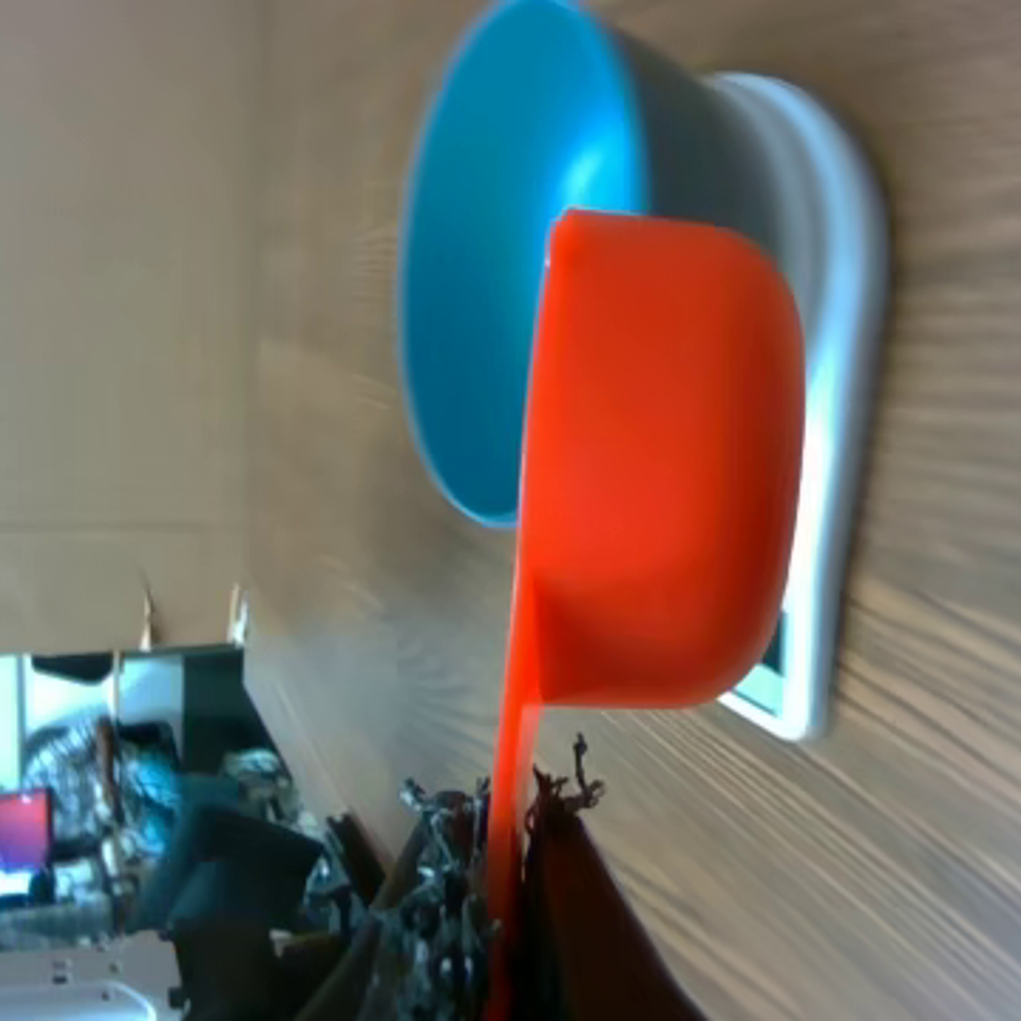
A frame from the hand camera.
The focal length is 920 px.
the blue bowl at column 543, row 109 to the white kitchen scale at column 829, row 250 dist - 12 cm
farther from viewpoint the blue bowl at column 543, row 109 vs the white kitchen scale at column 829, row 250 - The blue bowl
